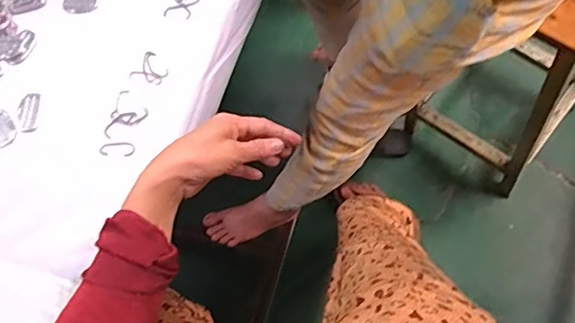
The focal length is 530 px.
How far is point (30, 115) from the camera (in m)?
0.596
